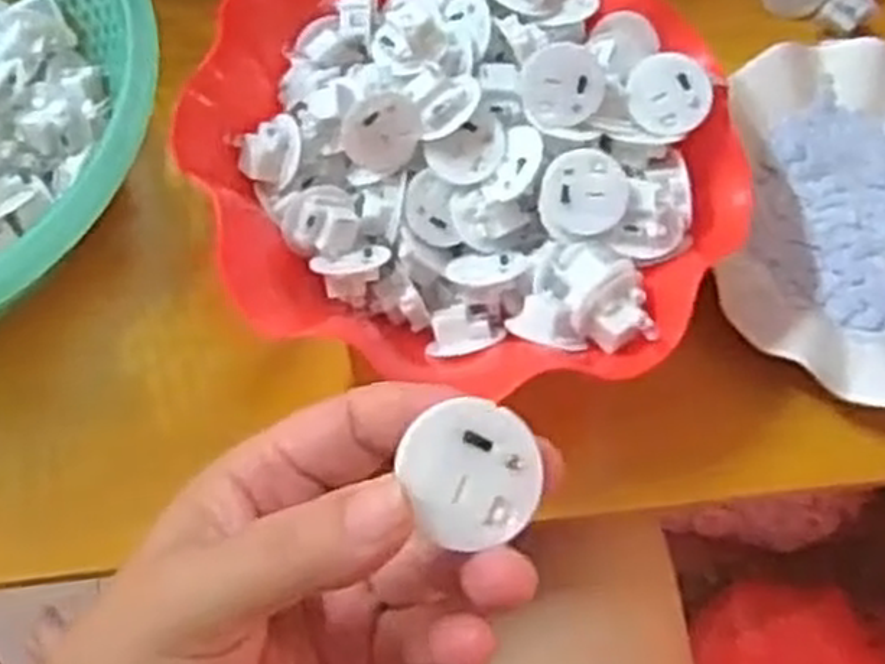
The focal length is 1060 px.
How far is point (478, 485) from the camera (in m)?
0.234
